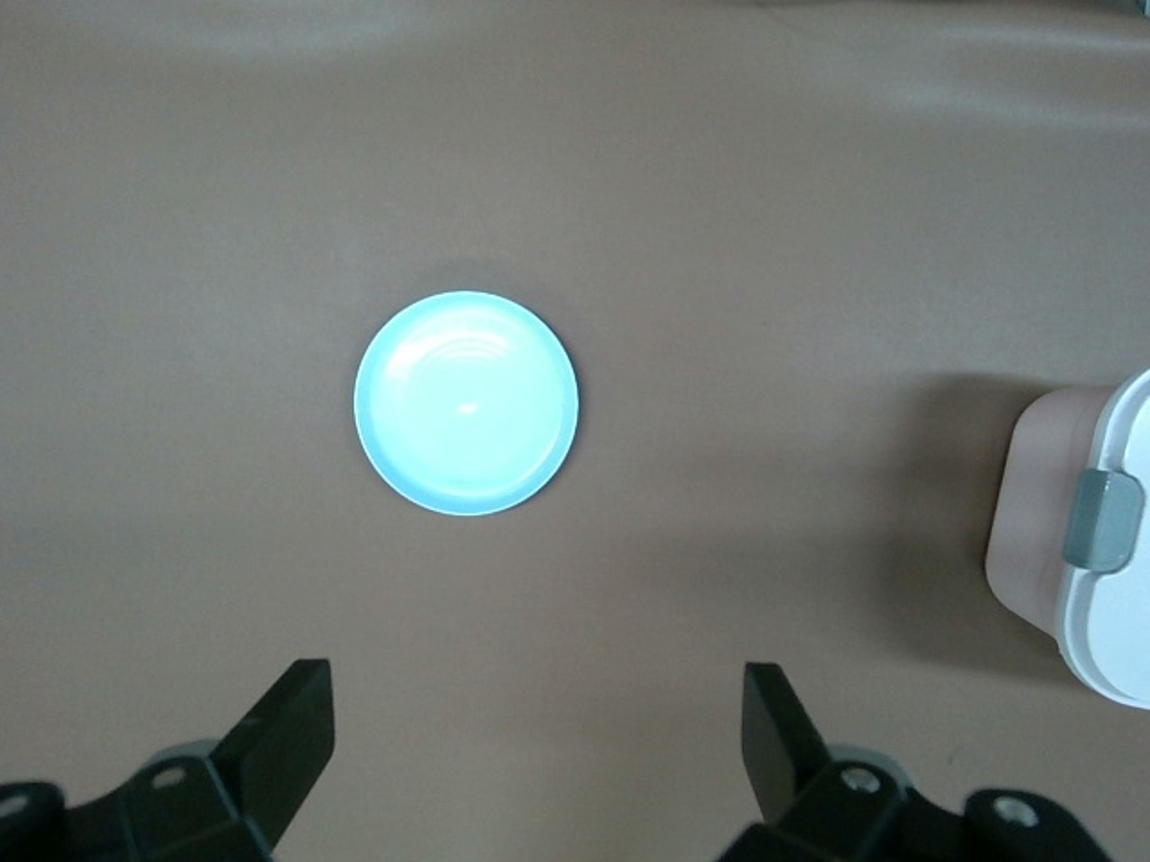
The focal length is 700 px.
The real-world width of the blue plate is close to 186 millimeters.
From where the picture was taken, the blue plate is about 587 millimeters away.
